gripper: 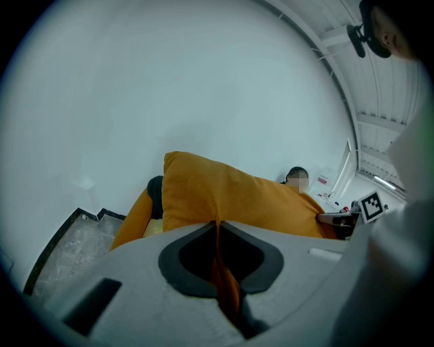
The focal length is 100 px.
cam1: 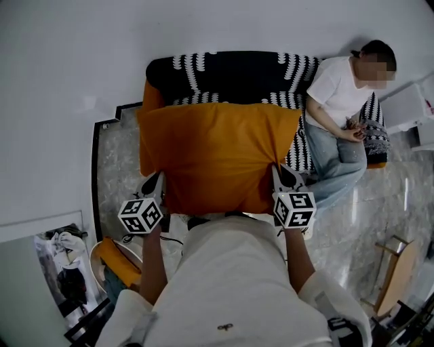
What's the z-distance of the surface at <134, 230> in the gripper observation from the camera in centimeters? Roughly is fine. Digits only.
41

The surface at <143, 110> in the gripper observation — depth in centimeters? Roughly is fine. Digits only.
52

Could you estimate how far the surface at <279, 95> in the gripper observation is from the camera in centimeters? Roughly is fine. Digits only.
69

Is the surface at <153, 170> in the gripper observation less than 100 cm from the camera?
Yep.

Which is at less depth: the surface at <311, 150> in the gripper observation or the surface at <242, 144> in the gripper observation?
surface at <242, 144> in the gripper observation

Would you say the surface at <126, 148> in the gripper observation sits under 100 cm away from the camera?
Yep.

